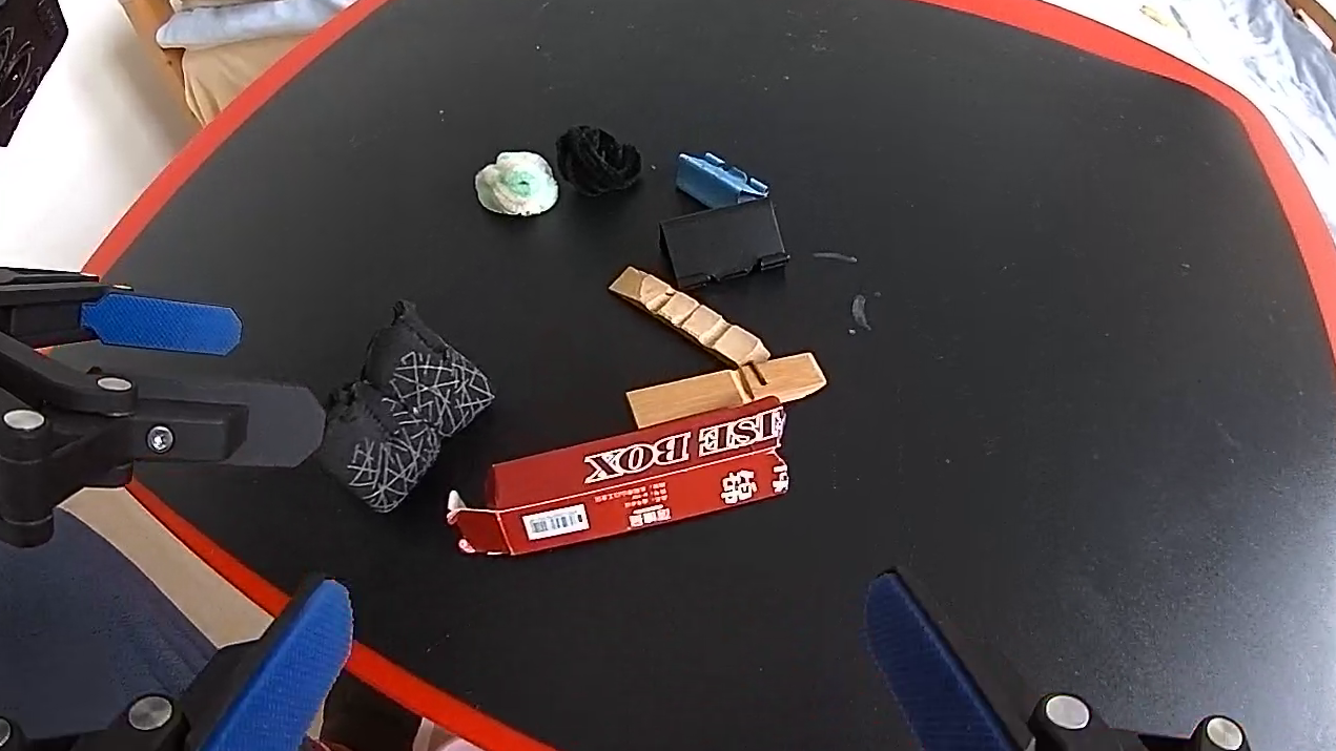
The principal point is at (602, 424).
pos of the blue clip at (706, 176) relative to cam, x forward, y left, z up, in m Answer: 0.232, -0.039, 0.084
